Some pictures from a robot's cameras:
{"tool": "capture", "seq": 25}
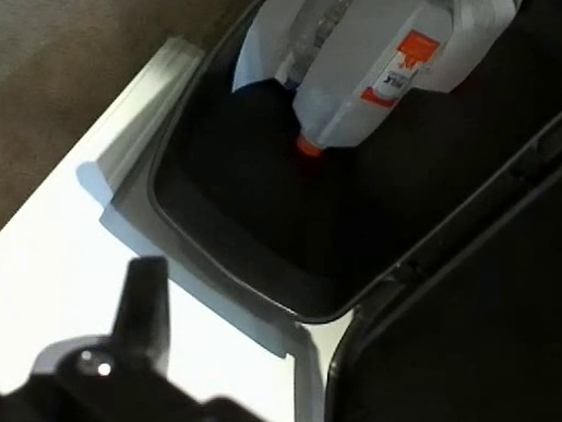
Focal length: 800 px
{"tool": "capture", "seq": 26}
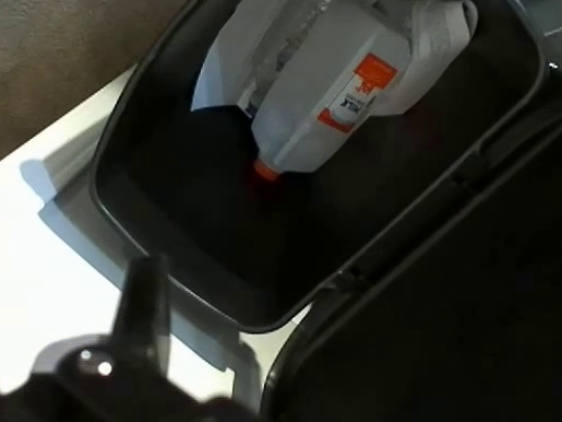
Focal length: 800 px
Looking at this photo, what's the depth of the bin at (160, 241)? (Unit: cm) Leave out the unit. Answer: 78.5
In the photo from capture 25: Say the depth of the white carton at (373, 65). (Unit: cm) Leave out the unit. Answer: 97.1
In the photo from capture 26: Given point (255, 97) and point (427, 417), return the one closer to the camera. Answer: point (427, 417)
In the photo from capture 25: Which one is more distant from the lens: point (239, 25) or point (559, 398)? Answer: point (239, 25)
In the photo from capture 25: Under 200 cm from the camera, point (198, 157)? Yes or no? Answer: yes
